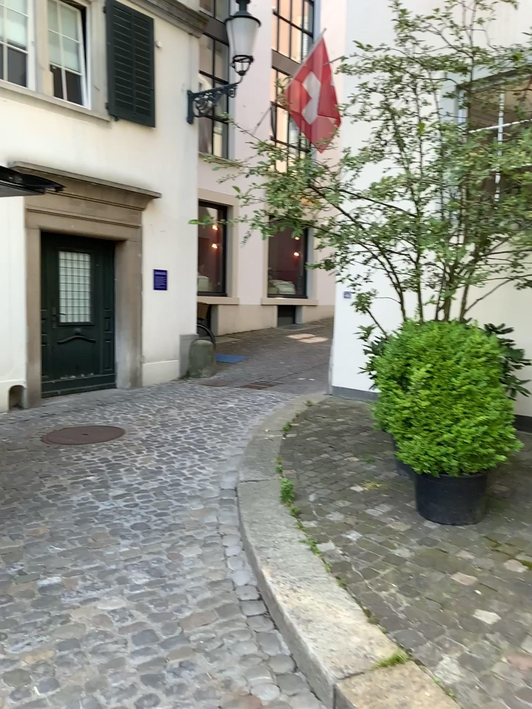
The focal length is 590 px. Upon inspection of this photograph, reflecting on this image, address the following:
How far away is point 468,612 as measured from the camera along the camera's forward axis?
2309mm

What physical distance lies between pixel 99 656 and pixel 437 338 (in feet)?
7.08

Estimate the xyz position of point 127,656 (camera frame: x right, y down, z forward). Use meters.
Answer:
(-0.52, 1.13, 2.19)

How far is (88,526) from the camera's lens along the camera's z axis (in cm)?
334

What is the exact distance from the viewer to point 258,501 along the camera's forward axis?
140 inches

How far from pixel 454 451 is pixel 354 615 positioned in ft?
3.61

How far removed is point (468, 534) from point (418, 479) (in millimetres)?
426

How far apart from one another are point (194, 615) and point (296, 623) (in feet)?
1.50

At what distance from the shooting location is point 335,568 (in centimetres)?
270

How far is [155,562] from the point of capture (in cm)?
294

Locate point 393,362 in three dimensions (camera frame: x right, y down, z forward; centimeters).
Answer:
(69, 6, 321)

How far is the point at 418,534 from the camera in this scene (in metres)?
3.01

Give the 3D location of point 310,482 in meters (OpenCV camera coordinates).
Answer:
(0.28, 0.84, 3.83)

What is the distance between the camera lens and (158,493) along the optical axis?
388 centimetres

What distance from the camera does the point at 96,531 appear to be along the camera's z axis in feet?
10.7

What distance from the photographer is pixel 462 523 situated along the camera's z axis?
310 cm
